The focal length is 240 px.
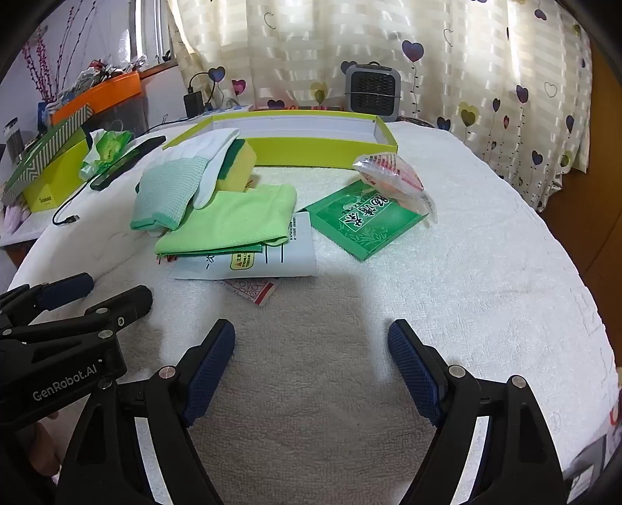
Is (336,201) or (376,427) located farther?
(336,201)

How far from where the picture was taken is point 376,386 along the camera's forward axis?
98 mm

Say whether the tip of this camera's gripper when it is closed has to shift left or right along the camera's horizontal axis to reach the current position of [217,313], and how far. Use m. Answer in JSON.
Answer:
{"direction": "left", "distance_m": 0.053}

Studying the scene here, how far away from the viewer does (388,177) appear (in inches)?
6.03

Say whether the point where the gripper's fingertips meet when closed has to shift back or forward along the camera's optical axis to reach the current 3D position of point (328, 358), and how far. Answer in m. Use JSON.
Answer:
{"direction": "back", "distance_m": 0.020}

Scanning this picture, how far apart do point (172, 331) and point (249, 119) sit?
0.35 metres

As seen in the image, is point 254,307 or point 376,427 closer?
point 376,427

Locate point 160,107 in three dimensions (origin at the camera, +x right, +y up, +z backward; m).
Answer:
(-0.464, 0.480, -0.523)

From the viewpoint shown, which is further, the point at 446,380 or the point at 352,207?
the point at 352,207

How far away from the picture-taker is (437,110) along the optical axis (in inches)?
18.86

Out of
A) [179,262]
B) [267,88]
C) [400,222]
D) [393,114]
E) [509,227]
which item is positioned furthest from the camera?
[267,88]

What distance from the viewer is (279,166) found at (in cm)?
25.0

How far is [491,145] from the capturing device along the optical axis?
54.4cm

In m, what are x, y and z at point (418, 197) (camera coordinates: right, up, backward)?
(0.083, 0.048, -0.163)

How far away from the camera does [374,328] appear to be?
11.9 centimetres

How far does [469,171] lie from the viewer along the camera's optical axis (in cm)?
27.2

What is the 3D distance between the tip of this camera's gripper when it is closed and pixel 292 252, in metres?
0.05

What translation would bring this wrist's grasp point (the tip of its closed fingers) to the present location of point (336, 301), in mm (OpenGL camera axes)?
(14, 14, -2)

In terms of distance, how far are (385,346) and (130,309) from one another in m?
0.14

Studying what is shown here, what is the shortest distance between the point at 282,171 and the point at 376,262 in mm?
152

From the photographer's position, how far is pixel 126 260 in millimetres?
155

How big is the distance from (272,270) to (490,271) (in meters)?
0.16

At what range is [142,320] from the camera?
12.0cm

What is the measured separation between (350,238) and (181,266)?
11.6cm

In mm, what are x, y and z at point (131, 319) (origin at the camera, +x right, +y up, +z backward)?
(-99, -32, -103)

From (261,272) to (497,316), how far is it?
0.507 ft

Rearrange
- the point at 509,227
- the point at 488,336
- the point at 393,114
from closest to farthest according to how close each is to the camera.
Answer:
1. the point at 488,336
2. the point at 509,227
3. the point at 393,114
